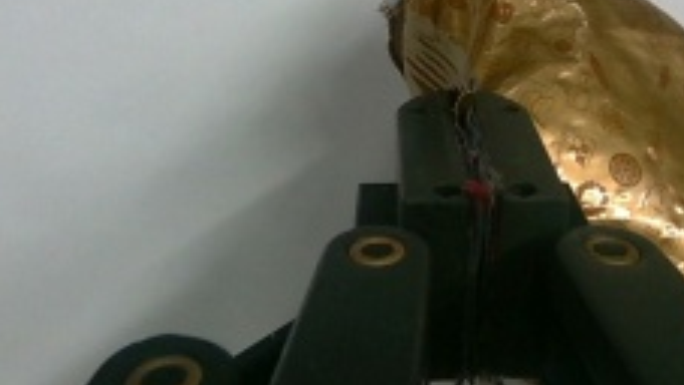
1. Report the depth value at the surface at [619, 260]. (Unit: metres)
0.073m
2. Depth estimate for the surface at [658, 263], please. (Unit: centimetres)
7.0cm
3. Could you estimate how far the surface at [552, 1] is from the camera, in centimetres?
11.5cm
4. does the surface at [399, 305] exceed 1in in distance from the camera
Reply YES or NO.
YES
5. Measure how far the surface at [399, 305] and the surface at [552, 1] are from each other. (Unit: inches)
3.0in
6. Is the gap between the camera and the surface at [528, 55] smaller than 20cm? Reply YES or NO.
YES
